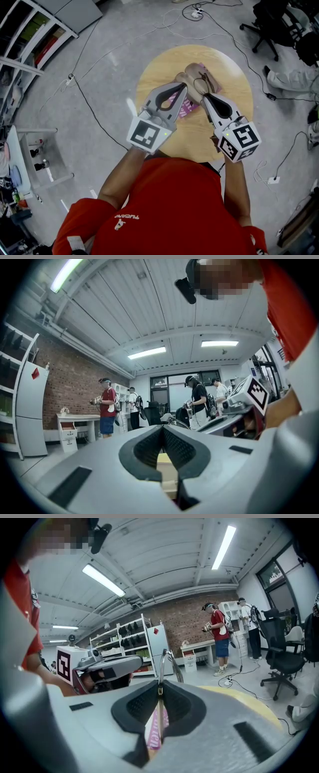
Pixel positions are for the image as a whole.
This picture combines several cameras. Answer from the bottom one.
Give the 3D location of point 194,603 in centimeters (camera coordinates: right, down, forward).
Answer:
(127.3, -147.2, 242.4)

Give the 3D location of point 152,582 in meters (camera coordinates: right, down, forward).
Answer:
(-0.225, -1.916, 1.948)

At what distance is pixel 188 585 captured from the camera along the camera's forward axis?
2.344 m

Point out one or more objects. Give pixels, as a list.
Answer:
- pink booklet (154,733)

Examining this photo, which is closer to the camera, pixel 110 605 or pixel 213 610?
pixel 213 610

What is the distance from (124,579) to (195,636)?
272.6 centimetres

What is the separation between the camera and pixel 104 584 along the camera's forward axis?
1170mm

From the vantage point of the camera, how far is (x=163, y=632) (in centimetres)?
211.7

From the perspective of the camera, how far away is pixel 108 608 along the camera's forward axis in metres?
2.380

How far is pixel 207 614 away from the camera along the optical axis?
7.695 ft

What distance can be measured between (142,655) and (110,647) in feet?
5.761

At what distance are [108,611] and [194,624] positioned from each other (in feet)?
10.816

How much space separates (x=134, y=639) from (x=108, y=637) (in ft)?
6.276

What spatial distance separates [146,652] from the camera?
2.481 metres

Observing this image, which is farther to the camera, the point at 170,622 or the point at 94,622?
the point at 94,622

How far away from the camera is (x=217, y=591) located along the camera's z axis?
2.188m

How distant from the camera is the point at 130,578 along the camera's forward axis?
1.591 metres

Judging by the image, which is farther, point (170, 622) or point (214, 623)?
point (170, 622)
